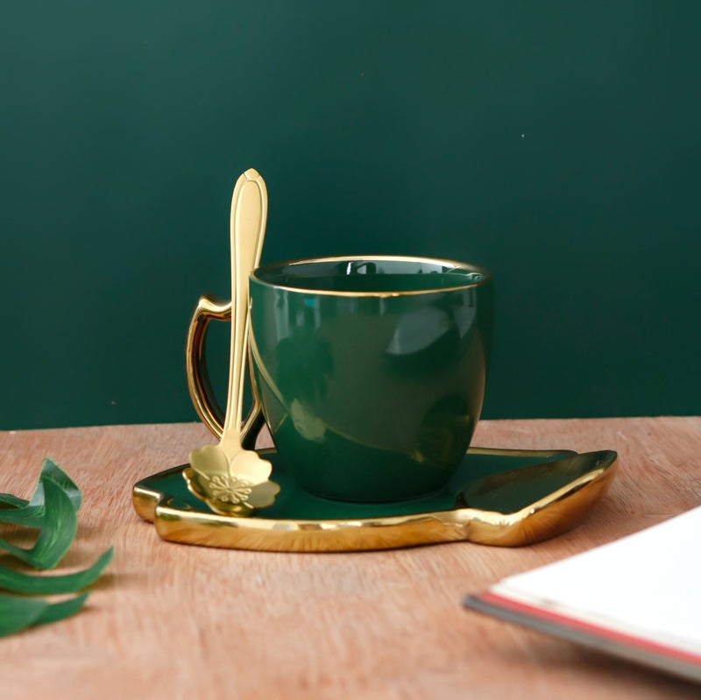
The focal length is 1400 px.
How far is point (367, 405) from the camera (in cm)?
49.4
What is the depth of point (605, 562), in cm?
44.2
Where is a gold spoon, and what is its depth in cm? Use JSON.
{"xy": [228, 457], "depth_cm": 52.8}
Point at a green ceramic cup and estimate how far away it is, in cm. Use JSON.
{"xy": [371, 370], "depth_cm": 49.1}
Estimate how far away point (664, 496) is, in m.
0.56
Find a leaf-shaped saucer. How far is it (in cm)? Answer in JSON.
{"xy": [434, 518], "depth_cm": 50.0}
